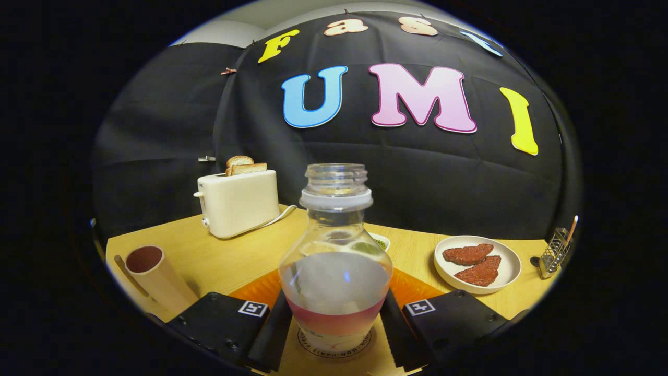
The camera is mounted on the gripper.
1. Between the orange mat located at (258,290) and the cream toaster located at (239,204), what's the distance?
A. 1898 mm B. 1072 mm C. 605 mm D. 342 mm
D
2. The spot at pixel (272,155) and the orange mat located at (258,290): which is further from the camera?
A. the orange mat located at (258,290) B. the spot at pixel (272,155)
B
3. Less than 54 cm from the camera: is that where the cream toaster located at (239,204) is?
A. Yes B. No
A
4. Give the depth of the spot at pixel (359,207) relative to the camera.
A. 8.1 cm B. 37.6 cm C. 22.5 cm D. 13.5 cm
A
